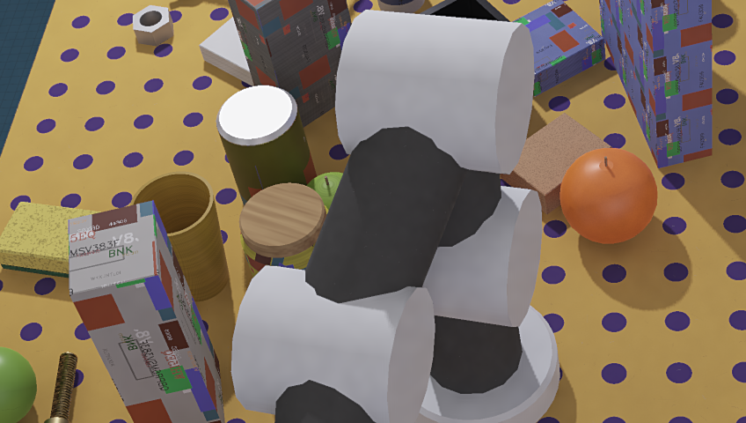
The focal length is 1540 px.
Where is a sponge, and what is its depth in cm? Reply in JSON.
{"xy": [38, 239], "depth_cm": 142.6}
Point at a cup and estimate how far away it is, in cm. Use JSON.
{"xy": [199, 239], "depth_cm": 131.5}
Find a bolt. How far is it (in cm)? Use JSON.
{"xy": [63, 389], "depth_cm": 131.6}
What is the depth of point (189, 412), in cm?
125.3
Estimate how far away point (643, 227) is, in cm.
131.9
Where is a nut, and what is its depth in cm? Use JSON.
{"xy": [153, 25], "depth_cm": 161.4}
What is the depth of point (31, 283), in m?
1.430
